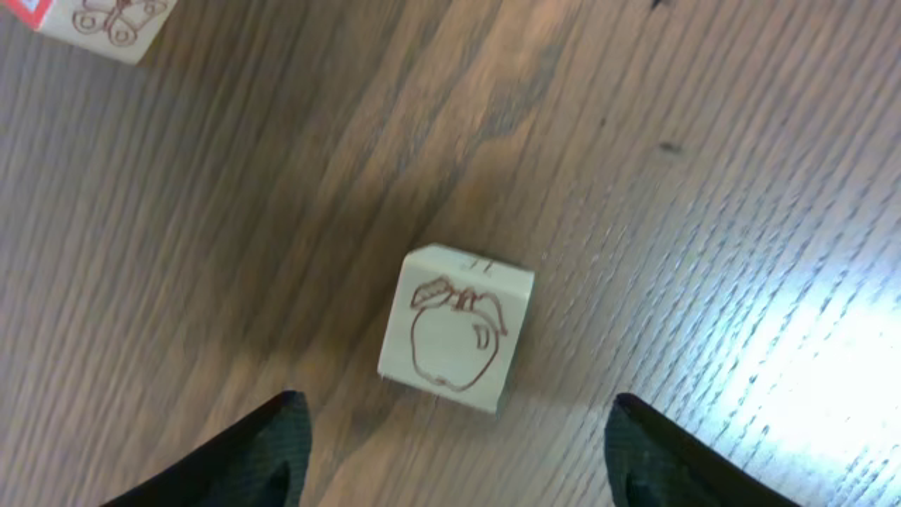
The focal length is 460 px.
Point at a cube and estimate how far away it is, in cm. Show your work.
Position in the image: (461, 296)
Edges: (392, 307), (516, 343)
Size in the image = sqrt((516 - 392)^2 + (343 - 307)^2) = 129 px
Actual size: about 3.0 cm
Distance = focal length * actual size / size in the image = 460 * 3.0 / 129 = 10.7 cm
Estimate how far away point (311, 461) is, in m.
0.149
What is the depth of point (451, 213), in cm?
13.2
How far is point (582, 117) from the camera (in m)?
0.123
